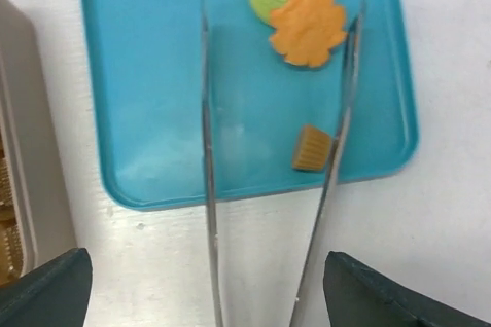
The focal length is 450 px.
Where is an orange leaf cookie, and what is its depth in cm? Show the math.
Location: (307, 21)
Endpoints: (275, 27), (343, 27)
Size in pixels = 343 - 275 = 68 px
True size ~ 3.9 cm
Distance = focal length * true size / size in pixels = 450 * 3.9 / 68 = 25.8 cm
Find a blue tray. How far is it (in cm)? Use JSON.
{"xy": [271, 97], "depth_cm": 26.8}
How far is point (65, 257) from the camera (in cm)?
13.2
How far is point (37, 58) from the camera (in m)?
0.280
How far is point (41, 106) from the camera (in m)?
0.269
